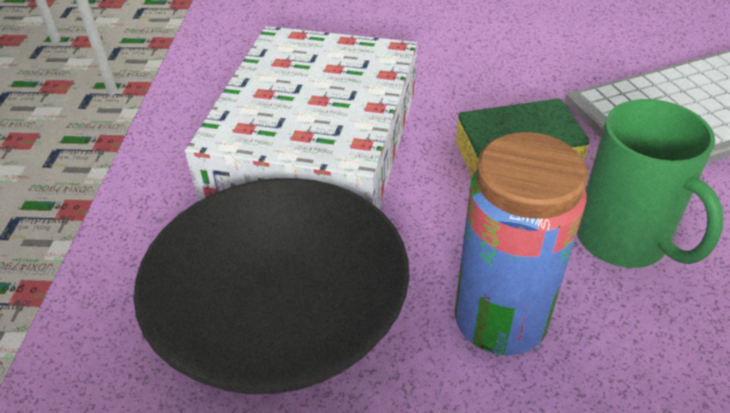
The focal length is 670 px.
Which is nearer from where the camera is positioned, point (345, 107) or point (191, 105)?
point (345, 107)

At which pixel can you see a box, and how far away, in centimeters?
(308,114), 57.9 centimeters

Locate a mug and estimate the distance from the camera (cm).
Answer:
(646, 187), 46.8 cm

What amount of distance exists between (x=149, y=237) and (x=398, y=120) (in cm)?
23.8

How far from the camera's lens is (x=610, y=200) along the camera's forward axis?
19.45 inches

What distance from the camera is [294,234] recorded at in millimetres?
533

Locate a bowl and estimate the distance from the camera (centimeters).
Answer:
(271, 286), 51.5 centimeters

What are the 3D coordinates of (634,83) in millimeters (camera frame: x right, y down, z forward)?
(269, -122, 672)

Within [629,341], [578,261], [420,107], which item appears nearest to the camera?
[629,341]

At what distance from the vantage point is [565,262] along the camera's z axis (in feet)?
1.356

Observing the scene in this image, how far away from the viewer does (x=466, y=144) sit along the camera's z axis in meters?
0.603

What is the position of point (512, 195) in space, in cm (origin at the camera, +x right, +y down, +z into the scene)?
(8.1, -0.6, 36.9)

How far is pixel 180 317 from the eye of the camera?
0.474 m

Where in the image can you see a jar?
(518, 240)

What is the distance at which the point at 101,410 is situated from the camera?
44.8 cm

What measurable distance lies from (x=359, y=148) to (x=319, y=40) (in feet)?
0.558

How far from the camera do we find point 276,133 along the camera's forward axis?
1.838 ft

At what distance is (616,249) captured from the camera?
51.7cm

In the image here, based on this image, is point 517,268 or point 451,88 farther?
point 451,88

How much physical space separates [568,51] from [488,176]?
1.409 feet

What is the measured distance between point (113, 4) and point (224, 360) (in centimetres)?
209.3
